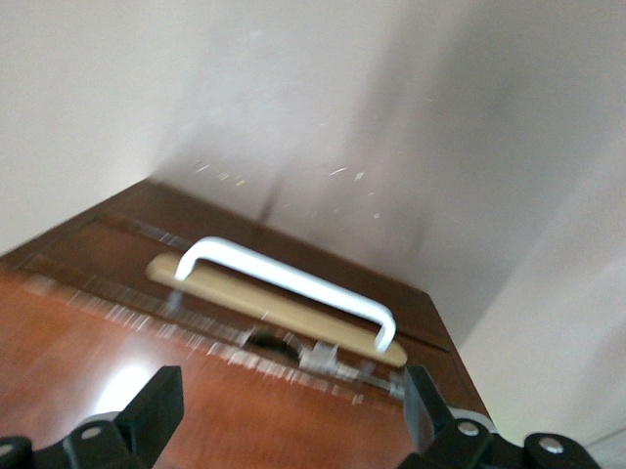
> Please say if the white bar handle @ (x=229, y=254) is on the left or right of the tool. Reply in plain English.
The side of the gripper that the white bar handle @ (x=229, y=254) is on is the left.
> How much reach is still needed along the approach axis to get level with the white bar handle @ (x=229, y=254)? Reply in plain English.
Along the gripper's pointing direction, the white bar handle @ (x=229, y=254) lies ahead of the fingertips by 10.3 centimetres.
